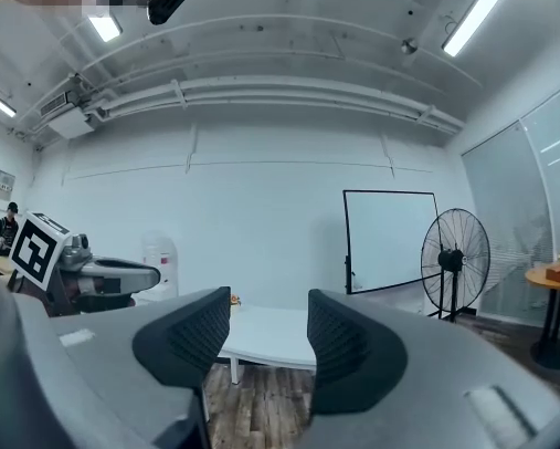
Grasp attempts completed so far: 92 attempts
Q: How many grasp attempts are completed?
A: 92 attempts
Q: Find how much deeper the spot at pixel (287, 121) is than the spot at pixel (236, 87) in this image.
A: Around 0.50 m
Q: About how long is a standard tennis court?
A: A standard tennis court is about 23.8 metres long.
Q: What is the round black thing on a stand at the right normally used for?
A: It is a fan, used to move air and cool people or a room.
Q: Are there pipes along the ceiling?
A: Yes, pale pipes run along the ceiling.
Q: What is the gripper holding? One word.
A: Nothing
